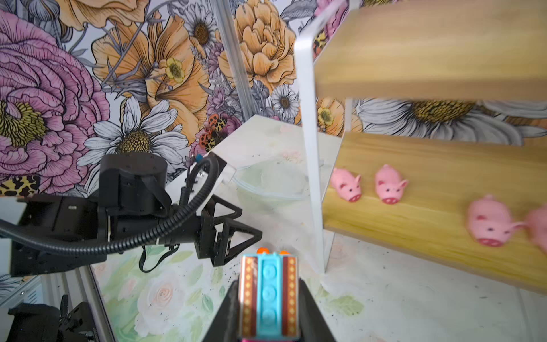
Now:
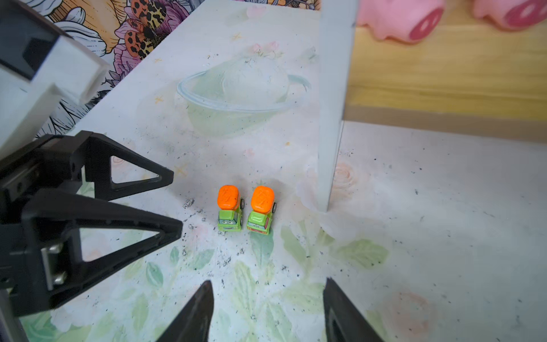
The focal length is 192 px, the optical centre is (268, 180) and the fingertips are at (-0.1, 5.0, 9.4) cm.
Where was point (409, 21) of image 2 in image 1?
[347, 196]
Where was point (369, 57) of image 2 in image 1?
[334, 204]
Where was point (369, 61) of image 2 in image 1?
[334, 206]
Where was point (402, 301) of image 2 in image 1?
[370, 341]
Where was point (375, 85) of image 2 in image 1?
[335, 217]
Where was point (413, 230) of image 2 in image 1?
[380, 294]
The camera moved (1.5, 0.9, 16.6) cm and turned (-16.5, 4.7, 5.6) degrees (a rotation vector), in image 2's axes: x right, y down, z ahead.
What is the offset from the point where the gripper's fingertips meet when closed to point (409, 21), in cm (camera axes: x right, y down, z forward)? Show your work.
Match in image 1: (347, 196)
Lens distortion: small, but non-square pixels can throw off triangulation
Depth ≈ 9.3 cm
Right of the camera ≈ 6.8 cm
Down from the camera ≈ -7.2 cm
From the fingertips = (right, down, depth) - fingertips = (6.8, -7.2, 9.3) - (-0.1, 5.0, 9.4) = (6.9, -12.2, -0.1) cm
Between the fingers? no
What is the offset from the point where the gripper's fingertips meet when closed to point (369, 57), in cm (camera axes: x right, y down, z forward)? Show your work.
Match in image 1: (334, 204)
Lens distortion: small, but non-square pixels can throw off triangulation
Depth ≈ 10.6 cm
Right of the camera ≈ 5.6 cm
Down from the camera ≈ -6.4 cm
From the fingertips = (right, down, depth) - fingertips = (5.6, -6.4, 10.6) - (-0.1, 5.0, 9.4) = (5.7, -11.4, 1.2) cm
Between the fingers? no
